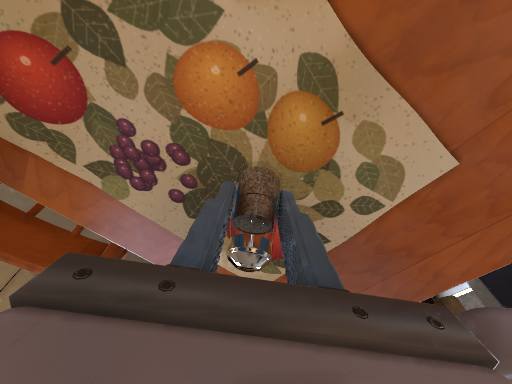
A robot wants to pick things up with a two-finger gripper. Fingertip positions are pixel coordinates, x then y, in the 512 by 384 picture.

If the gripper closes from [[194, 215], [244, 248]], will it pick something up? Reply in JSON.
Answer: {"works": false, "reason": "slips"}

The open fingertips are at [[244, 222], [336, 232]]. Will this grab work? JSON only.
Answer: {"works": false, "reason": "finger_hits_object"}

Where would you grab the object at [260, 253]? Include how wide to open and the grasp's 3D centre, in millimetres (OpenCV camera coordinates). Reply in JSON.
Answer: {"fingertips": [[222, 207], [280, 255]], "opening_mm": 65, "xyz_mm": [-2, 32, 183]}

